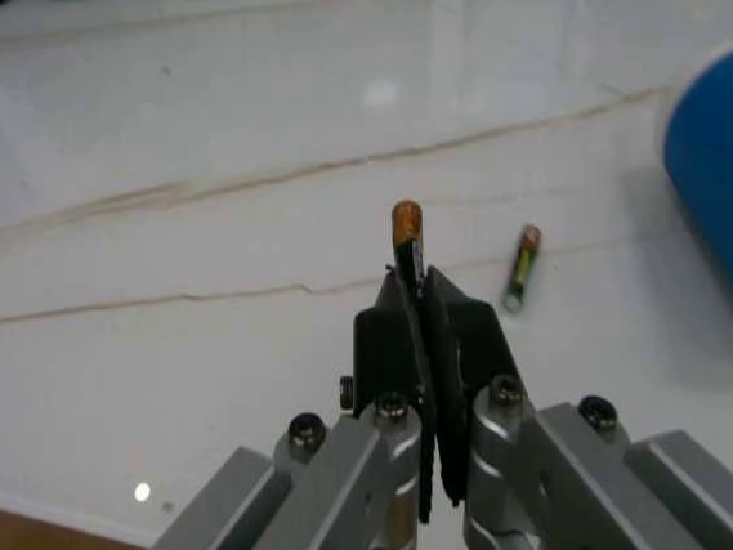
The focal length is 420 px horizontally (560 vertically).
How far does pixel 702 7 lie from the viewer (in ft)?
1.203

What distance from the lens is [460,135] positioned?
11.80 inches

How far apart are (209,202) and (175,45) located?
0.888 feet

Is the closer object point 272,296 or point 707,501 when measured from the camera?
point 707,501

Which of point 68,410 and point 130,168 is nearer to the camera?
point 68,410

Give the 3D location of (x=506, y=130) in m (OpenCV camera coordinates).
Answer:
(0.099, -0.076, 0.295)

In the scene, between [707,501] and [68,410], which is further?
[68,410]

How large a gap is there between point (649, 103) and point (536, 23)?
0.442ft

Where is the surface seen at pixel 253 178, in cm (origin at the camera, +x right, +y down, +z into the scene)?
(-8.1, -5.2, 30.1)

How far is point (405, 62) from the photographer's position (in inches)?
14.84

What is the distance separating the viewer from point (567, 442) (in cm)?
7.2

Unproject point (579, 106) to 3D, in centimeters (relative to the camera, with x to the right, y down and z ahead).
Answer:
(15.4, -9.2, 30.2)

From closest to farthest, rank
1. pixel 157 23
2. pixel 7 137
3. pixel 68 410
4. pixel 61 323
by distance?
pixel 68 410
pixel 61 323
pixel 7 137
pixel 157 23

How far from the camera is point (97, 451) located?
0.188 metres

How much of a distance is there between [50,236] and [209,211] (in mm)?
117

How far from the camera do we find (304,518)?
62 millimetres

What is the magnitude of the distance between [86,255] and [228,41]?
26.4cm

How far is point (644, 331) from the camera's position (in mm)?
188

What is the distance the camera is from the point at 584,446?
0.071m

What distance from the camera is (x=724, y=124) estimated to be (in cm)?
18.4

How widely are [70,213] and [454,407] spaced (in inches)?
12.76

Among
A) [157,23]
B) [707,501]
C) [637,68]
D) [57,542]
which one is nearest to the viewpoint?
[707,501]

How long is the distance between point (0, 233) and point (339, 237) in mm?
256
